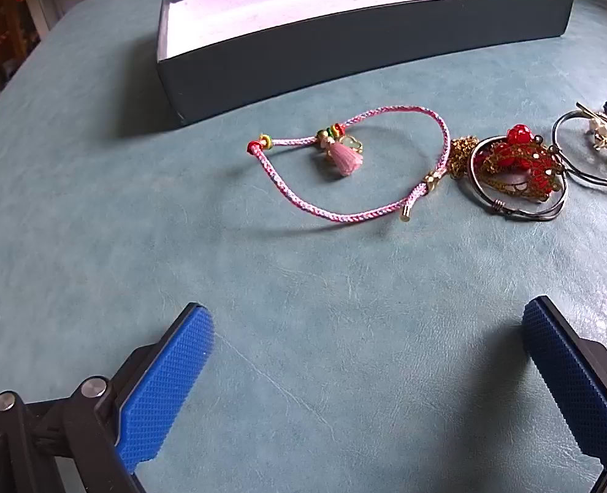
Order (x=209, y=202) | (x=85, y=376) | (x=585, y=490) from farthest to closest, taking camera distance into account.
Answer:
(x=209, y=202) > (x=85, y=376) > (x=585, y=490)

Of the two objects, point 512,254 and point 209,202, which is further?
point 209,202

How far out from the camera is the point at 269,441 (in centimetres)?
10.1

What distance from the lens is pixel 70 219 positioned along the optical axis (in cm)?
16.6

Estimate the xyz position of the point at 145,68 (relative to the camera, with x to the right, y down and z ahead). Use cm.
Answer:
(-12.7, -13.0, 24.9)

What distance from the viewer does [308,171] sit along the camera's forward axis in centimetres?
15.9

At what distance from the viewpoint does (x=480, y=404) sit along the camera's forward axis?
96 mm

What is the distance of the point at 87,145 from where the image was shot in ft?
0.66

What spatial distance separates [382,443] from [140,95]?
0.787ft

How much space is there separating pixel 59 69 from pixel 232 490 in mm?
391

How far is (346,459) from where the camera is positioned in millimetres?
95

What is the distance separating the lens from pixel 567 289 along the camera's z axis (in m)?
0.11

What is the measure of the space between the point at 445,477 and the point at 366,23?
0.20m

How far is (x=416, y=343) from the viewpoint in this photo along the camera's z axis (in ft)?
0.36

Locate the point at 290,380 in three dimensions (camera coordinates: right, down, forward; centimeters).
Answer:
(-0.5, 4.1, 11.1)

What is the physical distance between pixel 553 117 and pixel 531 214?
0.256ft

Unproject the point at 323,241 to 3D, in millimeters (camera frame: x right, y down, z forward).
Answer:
(7, -2, 138)

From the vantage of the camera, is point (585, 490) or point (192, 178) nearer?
point (585, 490)

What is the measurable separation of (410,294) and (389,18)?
0.15m

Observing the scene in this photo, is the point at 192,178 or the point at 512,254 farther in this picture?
the point at 192,178

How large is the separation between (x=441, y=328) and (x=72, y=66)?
381mm

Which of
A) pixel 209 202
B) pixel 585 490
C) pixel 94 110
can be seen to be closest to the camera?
pixel 585 490

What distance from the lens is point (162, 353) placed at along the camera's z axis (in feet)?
0.30
